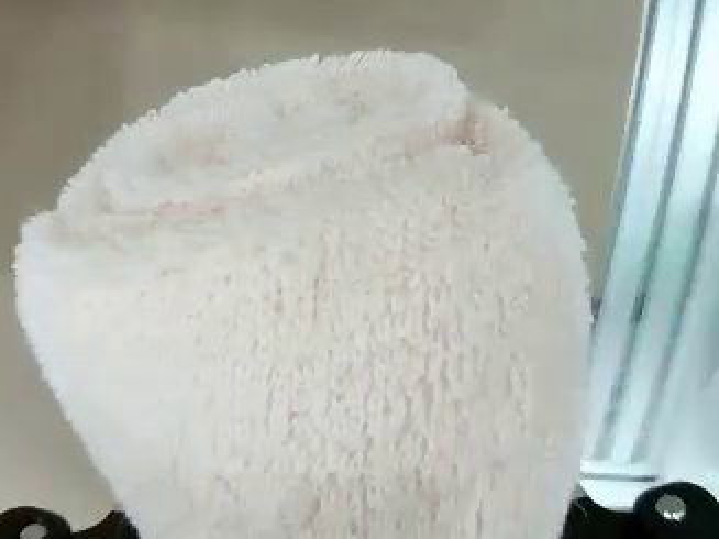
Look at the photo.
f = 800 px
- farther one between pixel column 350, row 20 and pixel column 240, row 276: pixel column 350, row 20
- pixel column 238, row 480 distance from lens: 8.4 cm
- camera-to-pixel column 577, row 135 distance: 32.6 cm
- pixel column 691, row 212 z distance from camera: 48.4 cm
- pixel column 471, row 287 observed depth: 8.4 cm
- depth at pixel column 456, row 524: 8.6 cm
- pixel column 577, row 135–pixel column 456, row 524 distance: 26.7 cm
